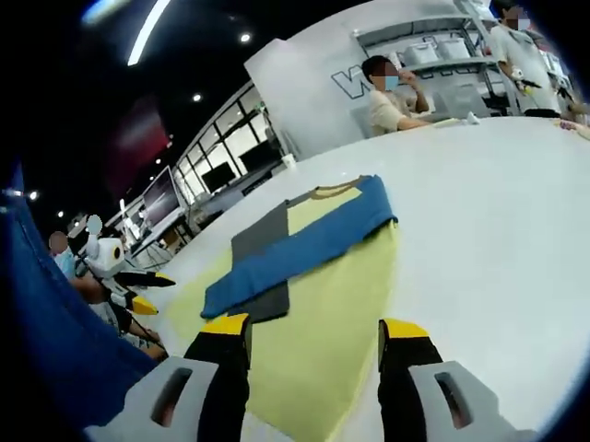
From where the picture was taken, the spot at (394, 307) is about 0.142 metres away.
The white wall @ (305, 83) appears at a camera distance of 2.282 metres.
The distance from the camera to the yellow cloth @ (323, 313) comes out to 0.171 metres.
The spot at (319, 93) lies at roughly 2.333 metres from the camera.
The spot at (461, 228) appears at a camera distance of 0.168 metres.
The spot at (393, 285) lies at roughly 0.161 metres from the camera.
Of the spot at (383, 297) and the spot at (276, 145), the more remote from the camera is the spot at (276, 145).
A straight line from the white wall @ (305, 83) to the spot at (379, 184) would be 2.855 metres long.
